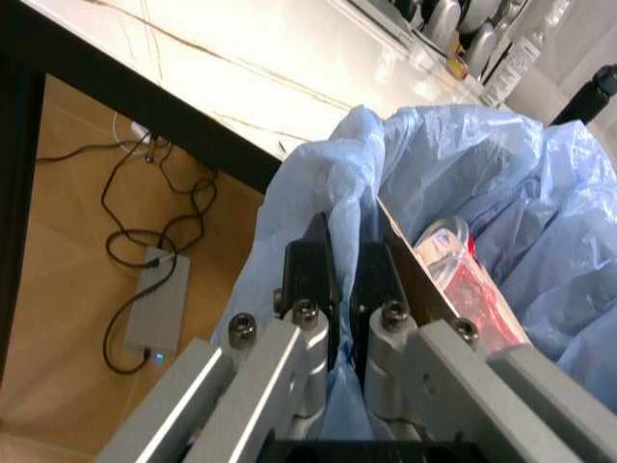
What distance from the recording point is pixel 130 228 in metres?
1.035

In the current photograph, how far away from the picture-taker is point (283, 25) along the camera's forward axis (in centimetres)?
41.7

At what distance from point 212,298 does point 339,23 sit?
772 millimetres

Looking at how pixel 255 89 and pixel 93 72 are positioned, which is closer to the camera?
pixel 93 72

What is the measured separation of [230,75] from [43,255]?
0.897 metres

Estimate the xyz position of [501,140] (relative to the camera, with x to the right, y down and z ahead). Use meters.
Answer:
(0.117, -0.041, 0.186)

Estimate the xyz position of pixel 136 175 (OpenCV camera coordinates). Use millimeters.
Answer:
(-631, -159, 1148)

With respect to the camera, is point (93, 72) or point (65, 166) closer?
point (93, 72)

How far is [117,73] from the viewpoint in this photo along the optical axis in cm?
24.0

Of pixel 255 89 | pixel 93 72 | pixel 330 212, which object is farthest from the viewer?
pixel 255 89

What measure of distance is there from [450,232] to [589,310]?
0.089 metres

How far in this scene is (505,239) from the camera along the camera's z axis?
0.664 feet

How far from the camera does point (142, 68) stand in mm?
240

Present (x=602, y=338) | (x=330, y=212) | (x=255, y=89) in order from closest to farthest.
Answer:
(x=330, y=212)
(x=602, y=338)
(x=255, y=89)

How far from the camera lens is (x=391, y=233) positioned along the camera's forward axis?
0.134 metres

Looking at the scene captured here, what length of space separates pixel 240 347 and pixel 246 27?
0.344 meters

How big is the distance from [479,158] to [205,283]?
3.294ft

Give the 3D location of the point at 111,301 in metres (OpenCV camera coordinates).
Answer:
(-0.565, 0.150, 0.895)

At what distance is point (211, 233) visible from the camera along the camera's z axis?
3.879 ft

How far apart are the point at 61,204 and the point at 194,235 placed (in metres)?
0.403

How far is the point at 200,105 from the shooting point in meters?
0.252

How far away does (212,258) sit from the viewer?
113.3 cm

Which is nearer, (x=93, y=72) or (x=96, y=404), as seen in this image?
(x=93, y=72)
